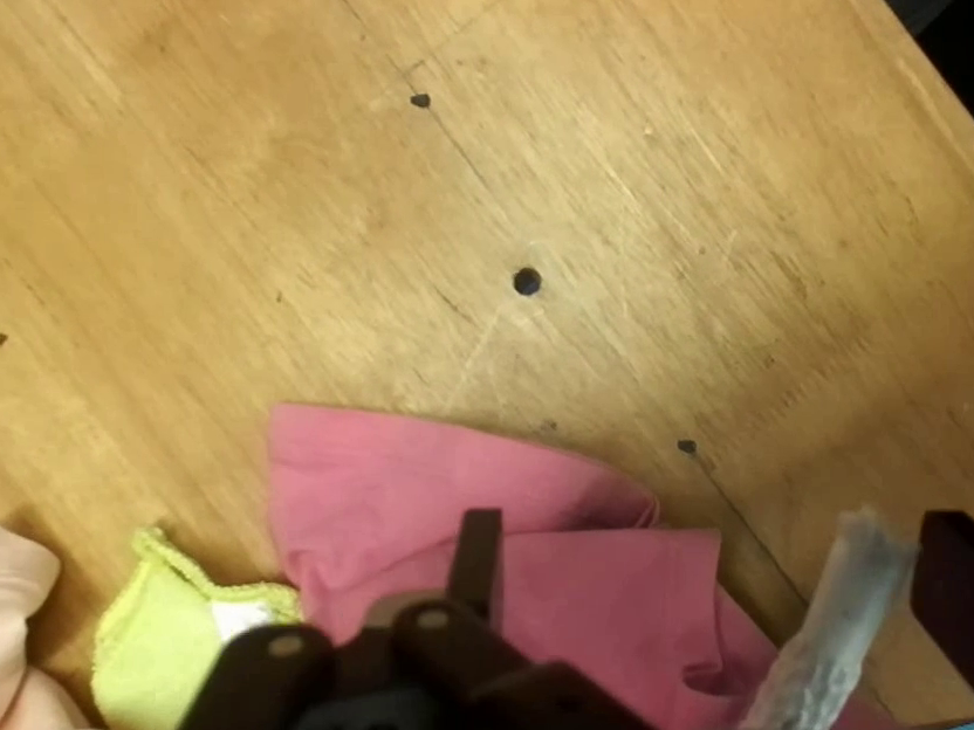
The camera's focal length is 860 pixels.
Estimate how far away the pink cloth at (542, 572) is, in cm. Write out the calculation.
Actual size ≈ 17.0 cm
Endpoints: (270, 493), (765, 637)
Size in pixels = sqrt((765 - 270)^2 + (637 - 493)^2) = 516 px
Depth = focal length * actual size / size in pixels = 860 * 17.0 / 516 = 28.3 cm
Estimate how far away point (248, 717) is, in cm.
9.6
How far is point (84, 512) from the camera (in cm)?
29.4
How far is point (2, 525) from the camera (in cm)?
29.4
